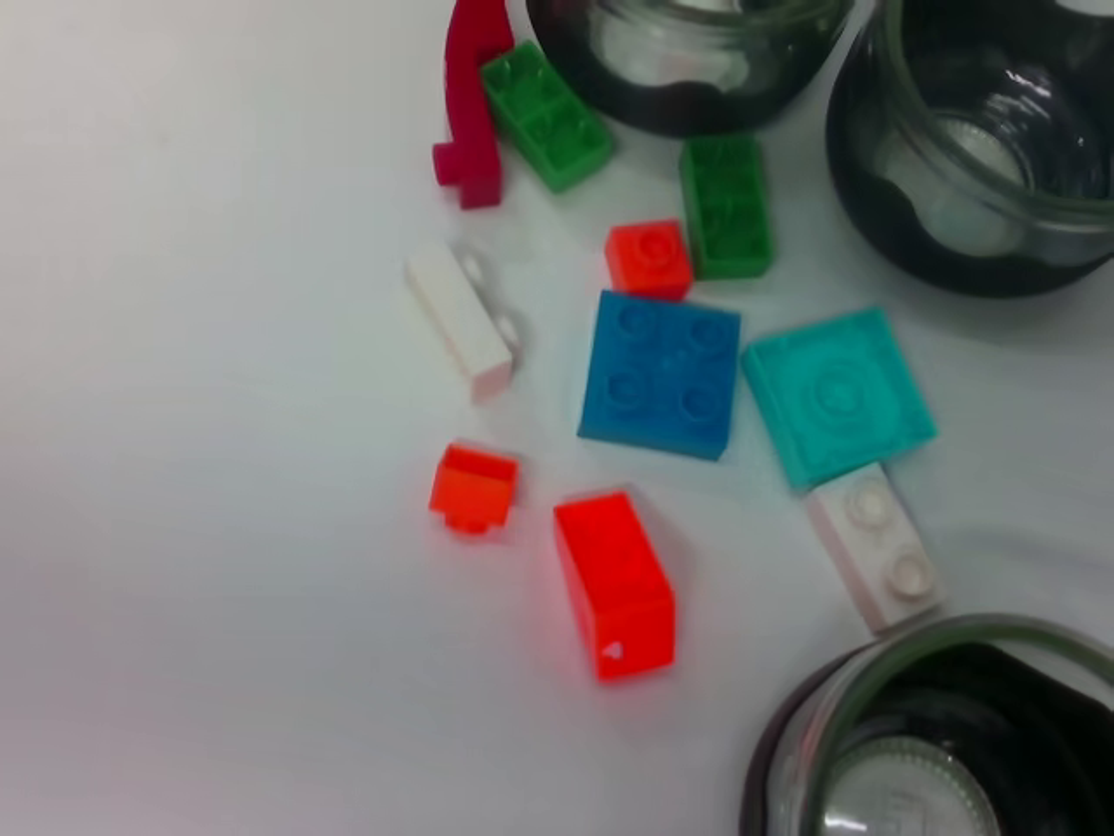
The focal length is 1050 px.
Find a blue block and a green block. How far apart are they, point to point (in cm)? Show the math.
Blue block: pixel (664, 370), depth: about 22.3 cm
Green block: pixel (550, 126), depth: about 23.7 cm
Offset in the image plane: about 6.0 cm
Depth offset = 23.7 - 22.3 = 1.4 cm
Straight-line distance = sqrt(offset in the image plane^2 + depth offset^2) = sqrt(6.0^2 + 1.4^2) = 6.2 cm
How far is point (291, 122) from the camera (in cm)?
24.2
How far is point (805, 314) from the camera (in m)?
0.241
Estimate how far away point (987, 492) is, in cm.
23.2
